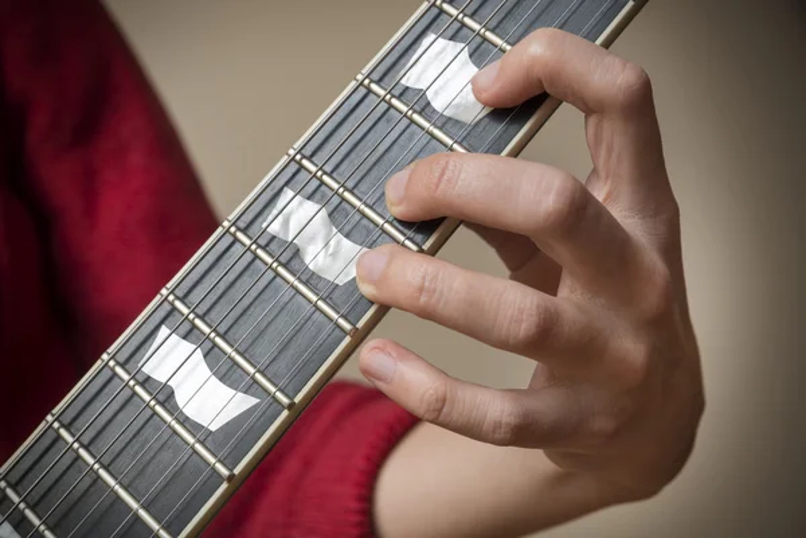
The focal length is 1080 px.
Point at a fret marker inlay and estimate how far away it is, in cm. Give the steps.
Pixel: (194, 382)
Edges: (152, 343), (234, 417)
Apparent span = sqrt((234 - 152)^2 + (417 - 343)^2) = 110 px
Real span: about 3.2 cm
Distance from the camera = focal length * real span / apparent span = 1080 * 3.2 / 110 = 31.4 cm
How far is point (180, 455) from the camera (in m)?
0.31
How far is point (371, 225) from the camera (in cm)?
31.2
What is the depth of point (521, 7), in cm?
32.3
